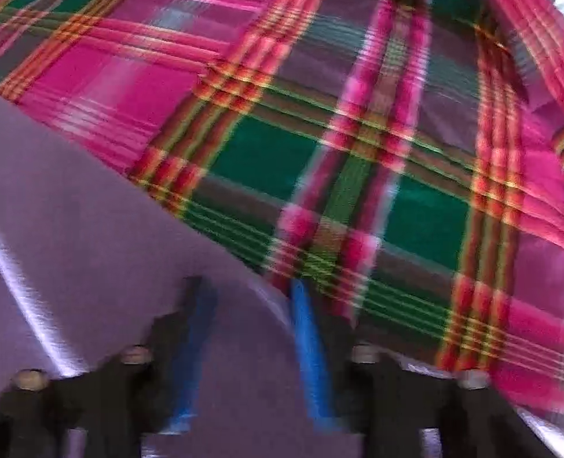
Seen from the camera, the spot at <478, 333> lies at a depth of 12.8 cm.
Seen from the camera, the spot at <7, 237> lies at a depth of 11.1 cm.
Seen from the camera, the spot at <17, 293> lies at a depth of 10.7 cm.
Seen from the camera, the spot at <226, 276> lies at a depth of 12.3 cm.
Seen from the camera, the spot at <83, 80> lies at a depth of 16.5 cm.
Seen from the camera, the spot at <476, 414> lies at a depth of 6.2 cm.
